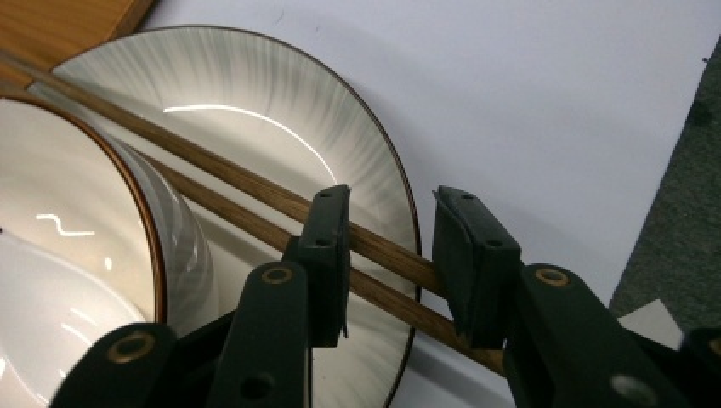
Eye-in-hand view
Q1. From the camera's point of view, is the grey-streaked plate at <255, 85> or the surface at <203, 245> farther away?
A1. the grey-streaked plate at <255, 85>

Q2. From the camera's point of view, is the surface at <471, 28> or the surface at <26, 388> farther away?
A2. the surface at <471, 28>

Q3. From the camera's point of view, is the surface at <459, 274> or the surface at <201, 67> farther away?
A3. the surface at <201, 67>

